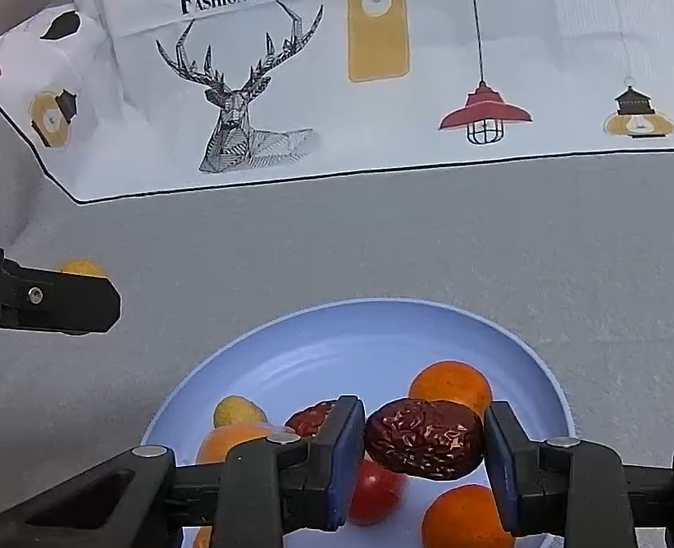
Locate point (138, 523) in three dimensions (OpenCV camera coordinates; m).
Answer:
(-0.027, 0.032, 0.074)

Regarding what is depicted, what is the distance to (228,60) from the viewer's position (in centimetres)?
63.5

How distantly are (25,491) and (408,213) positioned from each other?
0.322 meters

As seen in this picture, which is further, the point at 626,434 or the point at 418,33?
the point at 418,33

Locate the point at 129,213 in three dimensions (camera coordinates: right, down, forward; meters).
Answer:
(-0.196, -0.056, 0.556)

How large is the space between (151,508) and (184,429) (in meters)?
0.234

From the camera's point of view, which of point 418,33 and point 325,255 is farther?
point 418,33

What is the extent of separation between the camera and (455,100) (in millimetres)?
545

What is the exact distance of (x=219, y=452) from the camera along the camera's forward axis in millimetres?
248

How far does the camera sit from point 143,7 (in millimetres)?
638

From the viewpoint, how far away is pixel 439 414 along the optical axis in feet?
0.452

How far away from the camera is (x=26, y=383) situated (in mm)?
385

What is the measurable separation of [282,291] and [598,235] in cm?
21.3

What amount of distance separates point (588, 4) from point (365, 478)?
48.5 cm

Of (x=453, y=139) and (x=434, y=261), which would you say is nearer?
(x=434, y=261)

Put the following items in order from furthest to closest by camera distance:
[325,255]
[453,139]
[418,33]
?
[418,33] > [453,139] > [325,255]

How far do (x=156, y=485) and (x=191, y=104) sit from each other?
2.028 ft

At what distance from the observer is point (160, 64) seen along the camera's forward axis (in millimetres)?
656

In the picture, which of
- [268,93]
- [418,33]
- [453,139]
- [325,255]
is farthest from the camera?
[268,93]

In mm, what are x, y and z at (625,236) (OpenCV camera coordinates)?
(186, -25, 370)

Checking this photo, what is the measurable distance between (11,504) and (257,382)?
16.4 cm

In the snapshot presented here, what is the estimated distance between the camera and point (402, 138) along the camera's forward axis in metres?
0.542

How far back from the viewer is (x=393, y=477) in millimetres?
244
